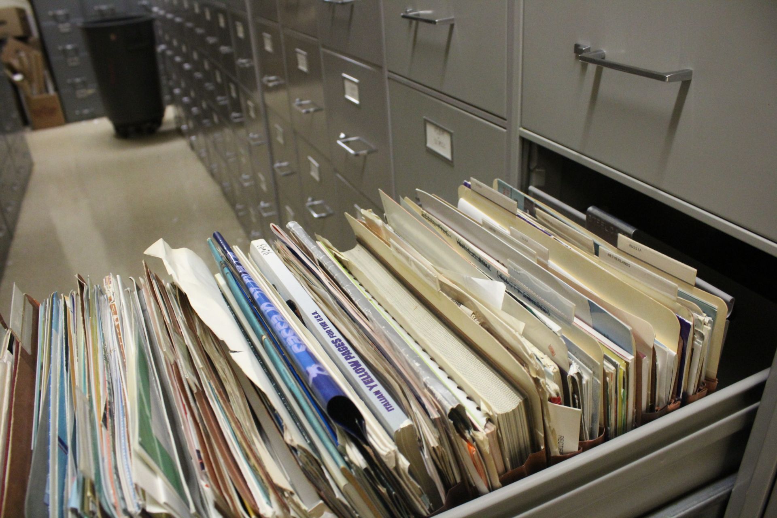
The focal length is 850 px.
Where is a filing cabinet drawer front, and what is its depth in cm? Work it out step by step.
Position in the image: (357, 124)
Edges: (343, 57), (374, 201)
Span in the image = sqrt((374 - 343)^2 + (201 - 57)^2) = 147 px
Physical span ≈ 29.2 cm
Depth = focal length * physical span / span in the image = 850 * 29.2 / 147 = 168.8 cm
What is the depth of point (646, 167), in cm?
103.9
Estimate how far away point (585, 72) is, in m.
1.079
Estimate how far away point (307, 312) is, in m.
0.985
